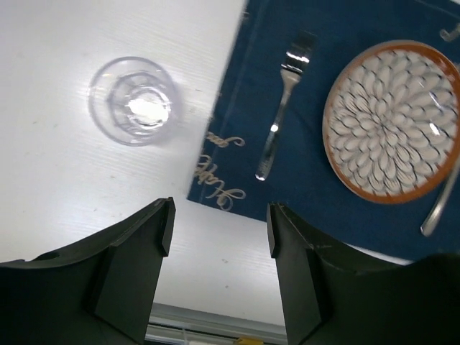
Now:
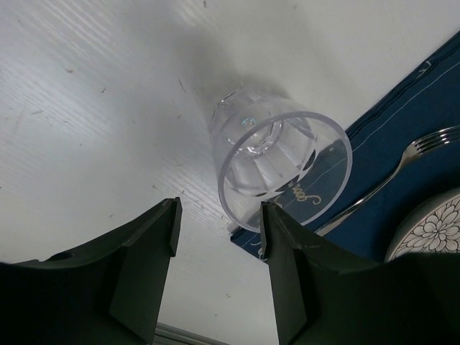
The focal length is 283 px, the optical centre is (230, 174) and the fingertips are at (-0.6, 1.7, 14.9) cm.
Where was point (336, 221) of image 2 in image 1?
[271, 155]
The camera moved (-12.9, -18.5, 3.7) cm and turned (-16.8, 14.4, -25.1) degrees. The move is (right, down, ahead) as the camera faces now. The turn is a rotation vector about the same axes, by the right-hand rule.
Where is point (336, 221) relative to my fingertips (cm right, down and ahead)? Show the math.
In image 1: (271, 155)
Lens distortion: small
Corrected for the turn = (271, 155) rotated by (16.8, -14.4, 25.1) degrees = (225, 75)
Parallax in y = 75 − 221 = -146 px
Pixels from centre = 75 − 174 = -99 px
Depth = (focal length × move down − pixels from centre × move ahead) / parallax = (283 × (-18.5) − (-99) × 3.7) / (-146) = (-5235.5 − (-366.3)) / (-146) = -4869.2 / (-146) = 33.4 cm
Right of the camera ≈ 12.7 cm
Down from the camera ≈ 5.5 cm
Offset = (right, down, depth) − fingertips = (12.7, 5.5, 33.4) − (-0.6, 1.7, 14.9) = (13.3, 3.8, 18.5) cm
Is that point where the fingertips would close? no
